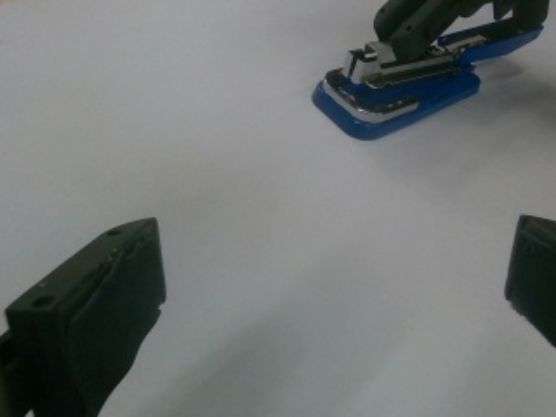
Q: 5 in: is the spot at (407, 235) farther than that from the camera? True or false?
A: True
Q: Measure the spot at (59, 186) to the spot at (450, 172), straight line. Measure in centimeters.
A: 21.2 cm
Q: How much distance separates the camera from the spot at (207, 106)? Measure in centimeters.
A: 23.7 cm
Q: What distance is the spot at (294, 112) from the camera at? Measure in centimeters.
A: 24.4 cm
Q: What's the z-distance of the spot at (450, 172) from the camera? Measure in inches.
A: 8.8 in
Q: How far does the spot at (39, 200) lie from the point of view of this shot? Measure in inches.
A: 7.0 in
